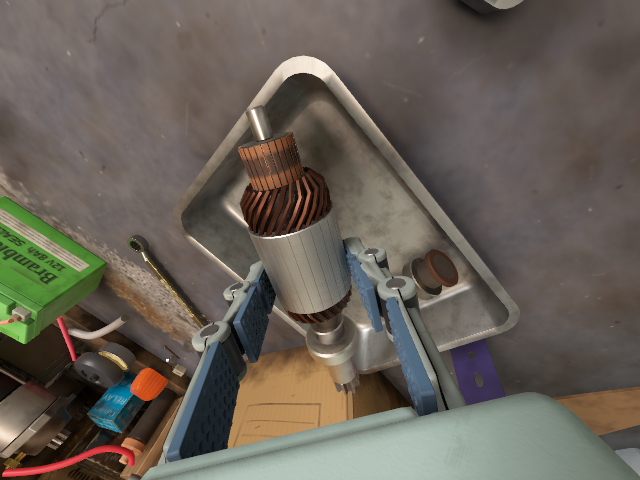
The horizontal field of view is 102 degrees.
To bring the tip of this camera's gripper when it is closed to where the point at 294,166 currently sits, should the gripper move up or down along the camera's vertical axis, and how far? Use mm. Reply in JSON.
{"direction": "up", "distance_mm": 63}

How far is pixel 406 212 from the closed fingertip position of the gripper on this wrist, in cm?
12.3

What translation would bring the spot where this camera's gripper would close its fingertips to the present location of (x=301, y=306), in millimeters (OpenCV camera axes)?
(-5, 17, -8)

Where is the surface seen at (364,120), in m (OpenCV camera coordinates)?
(0.027, -0.073, 0.158)

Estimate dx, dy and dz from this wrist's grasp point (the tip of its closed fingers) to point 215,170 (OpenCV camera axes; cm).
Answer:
(-7.3, -7.7, 2.9)

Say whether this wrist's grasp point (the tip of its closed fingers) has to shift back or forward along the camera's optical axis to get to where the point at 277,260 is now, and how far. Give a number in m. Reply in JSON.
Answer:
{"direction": "back", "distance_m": 0.024}

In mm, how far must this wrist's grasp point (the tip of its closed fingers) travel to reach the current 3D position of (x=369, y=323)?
193

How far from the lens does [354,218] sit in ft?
0.832

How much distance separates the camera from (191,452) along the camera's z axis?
0.069 meters

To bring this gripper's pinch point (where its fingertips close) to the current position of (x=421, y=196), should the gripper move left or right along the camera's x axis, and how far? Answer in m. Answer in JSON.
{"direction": "right", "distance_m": 0.076}

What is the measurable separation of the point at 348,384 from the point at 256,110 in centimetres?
22.7

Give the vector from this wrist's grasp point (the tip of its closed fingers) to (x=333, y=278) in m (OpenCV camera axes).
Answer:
(0.015, -0.001, -0.011)

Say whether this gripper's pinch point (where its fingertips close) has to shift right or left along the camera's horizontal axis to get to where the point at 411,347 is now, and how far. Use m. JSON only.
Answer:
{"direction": "right", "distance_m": 0.034}

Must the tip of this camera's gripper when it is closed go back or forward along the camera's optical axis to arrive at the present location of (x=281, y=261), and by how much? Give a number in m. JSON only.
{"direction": "back", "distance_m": 0.024}

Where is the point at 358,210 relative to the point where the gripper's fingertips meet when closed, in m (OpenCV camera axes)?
(0.044, -0.053, 0.080)

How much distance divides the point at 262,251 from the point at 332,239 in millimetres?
41

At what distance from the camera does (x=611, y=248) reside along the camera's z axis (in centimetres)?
22.2

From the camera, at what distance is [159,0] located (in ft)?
0.631

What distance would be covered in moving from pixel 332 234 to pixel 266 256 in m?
0.040

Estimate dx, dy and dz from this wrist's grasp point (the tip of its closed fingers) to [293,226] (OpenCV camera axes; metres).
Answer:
(-0.007, -0.031, -0.031)
